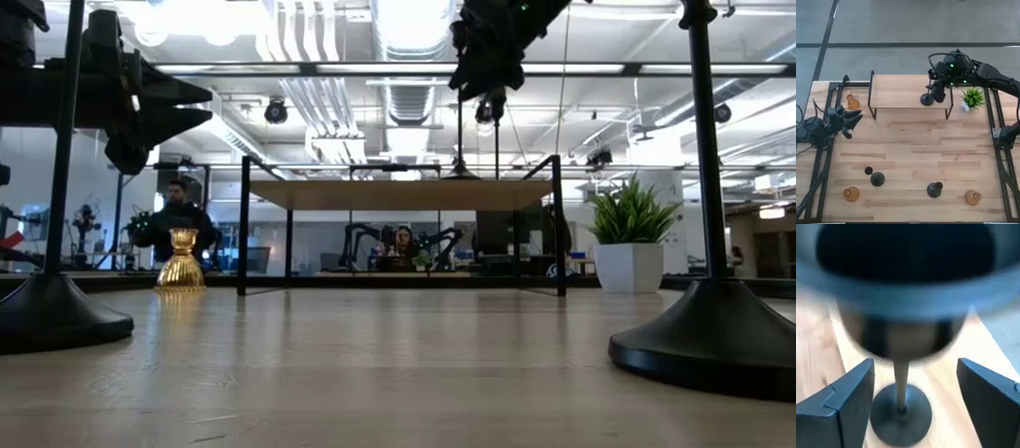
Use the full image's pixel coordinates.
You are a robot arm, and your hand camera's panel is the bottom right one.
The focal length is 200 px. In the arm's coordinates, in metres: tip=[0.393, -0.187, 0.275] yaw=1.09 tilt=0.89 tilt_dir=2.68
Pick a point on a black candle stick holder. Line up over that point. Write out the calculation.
Black candle stick holder: pixel (902, 410)
Going straight down, the gripper lands at: (913, 410)
Offset right in the picture ≈ -0.012 m
Offset up in the picture ≈ -0.002 m
Picture right, in the arm's axes = (cos(yaw), sin(yaw)) = (cos(1.09), sin(1.09)) = (0.462, 0.887)
Picture up, in the arm's axes = (-sin(yaw), cos(yaw)) = (-0.887, 0.462)
Move = offset right × picture right + offset up × picture up = -0.012 × (0.462, 0.887) + (-0.002) × (-0.887, 0.462) = (-0.004, -0.012) m
Target = tip + move = (0.393, -0.187) + (-0.004, -0.012) = (0.389, -0.199) m
Length of the move = √((-0.004)² + (-0.012)²) = 0.013 m
Lined up before moving (within 0.02 m)? 0.013 < 0.02, so yes
